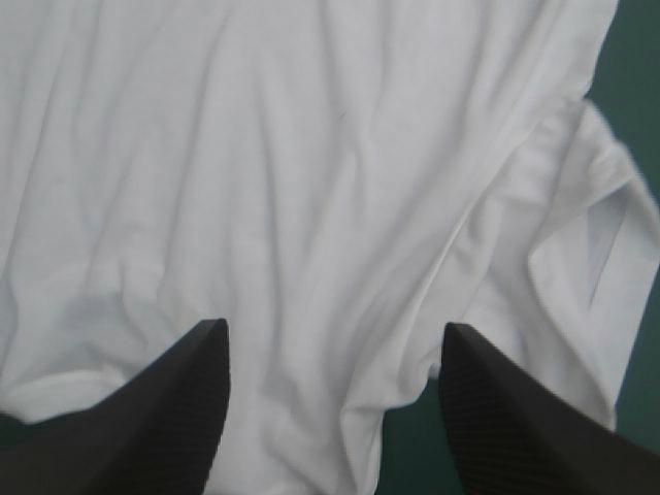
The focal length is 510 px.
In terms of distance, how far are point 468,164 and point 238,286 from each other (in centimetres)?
15.6

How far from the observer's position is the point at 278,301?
0.31m

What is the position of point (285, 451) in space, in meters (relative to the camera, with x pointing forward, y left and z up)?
(0.303, 0.026, -0.135)

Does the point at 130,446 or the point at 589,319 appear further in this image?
the point at 589,319

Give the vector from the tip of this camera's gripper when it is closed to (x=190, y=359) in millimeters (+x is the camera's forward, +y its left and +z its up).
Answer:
(-26, 28, 6)

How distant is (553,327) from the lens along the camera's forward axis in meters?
0.27

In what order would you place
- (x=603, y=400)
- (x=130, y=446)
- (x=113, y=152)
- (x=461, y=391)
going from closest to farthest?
1. (x=130, y=446)
2. (x=461, y=391)
3. (x=603, y=400)
4. (x=113, y=152)

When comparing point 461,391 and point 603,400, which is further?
point 603,400

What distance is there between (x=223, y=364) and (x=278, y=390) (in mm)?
204

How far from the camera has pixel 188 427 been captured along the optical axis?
0.304 ft

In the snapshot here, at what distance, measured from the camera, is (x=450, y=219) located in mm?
289

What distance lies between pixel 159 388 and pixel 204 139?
0.854 feet

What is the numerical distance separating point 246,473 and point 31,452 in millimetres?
268

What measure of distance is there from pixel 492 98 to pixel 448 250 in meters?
0.09

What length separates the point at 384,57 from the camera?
0.996ft

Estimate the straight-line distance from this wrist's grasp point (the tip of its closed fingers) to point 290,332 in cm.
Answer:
18.9

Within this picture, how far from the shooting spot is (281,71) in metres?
0.32

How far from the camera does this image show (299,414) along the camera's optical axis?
11.93 inches

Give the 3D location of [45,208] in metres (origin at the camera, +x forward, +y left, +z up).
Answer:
(0.351, 0.193, 0.010)

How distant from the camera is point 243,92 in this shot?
324mm

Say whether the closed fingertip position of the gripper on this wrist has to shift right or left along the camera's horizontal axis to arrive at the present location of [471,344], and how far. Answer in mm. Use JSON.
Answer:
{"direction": "right", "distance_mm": 28}

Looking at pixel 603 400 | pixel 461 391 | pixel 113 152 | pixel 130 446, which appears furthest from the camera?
pixel 113 152

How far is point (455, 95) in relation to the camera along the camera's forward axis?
0.29m

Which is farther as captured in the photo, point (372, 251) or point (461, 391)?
point (372, 251)

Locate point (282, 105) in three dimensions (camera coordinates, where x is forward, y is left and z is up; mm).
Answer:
(318, 29, 73)

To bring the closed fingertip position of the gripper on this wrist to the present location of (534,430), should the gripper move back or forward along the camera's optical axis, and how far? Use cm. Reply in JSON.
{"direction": "back", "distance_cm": 4.6}

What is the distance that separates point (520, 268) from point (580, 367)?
5.8cm
